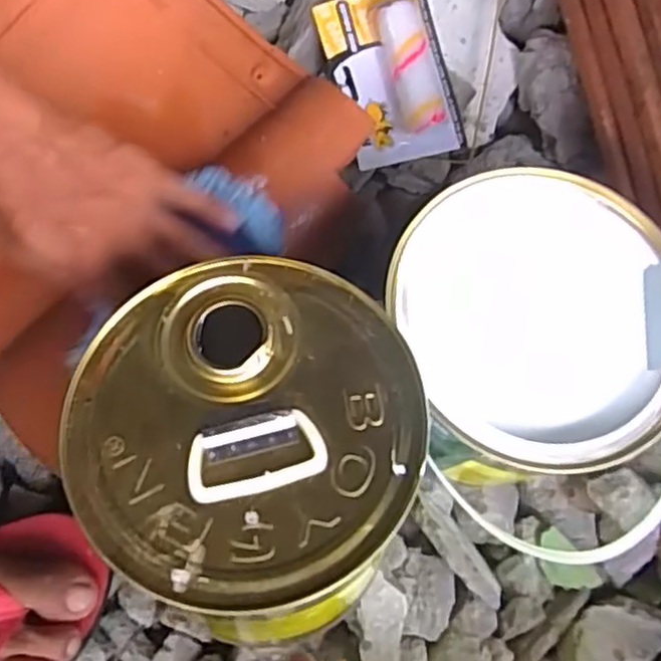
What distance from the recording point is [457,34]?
1.927ft

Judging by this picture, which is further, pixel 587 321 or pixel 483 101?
pixel 483 101

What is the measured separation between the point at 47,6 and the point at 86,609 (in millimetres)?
414

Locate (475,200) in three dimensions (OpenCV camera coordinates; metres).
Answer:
(0.082, -0.074, 0.398)

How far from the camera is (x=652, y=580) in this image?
0.615 metres

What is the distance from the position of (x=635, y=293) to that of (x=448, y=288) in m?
0.103

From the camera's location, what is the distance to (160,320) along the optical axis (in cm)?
35.1

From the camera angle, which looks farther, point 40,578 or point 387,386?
point 40,578

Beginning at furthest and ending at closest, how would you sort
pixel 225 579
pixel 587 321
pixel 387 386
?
pixel 587 321
pixel 387 386
pixel 225 579

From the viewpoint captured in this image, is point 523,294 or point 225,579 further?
point 523,294

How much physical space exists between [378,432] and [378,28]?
38.1 cm

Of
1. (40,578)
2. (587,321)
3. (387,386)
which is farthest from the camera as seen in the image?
(40,578)

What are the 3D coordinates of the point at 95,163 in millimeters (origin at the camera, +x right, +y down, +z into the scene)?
(-140, -100, 415)

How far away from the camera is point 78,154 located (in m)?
0.413

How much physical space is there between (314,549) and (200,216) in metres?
0.230

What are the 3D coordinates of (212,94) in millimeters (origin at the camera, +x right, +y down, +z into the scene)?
(-89, -177, 520)

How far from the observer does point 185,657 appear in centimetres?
50.1

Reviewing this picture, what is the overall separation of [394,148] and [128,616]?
1.318 feet

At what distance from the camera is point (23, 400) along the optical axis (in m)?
0.503

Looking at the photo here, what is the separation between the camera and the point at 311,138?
0.477 metres

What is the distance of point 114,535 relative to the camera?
304 mm

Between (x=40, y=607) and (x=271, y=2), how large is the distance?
0.509m

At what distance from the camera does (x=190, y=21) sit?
1.712 feet
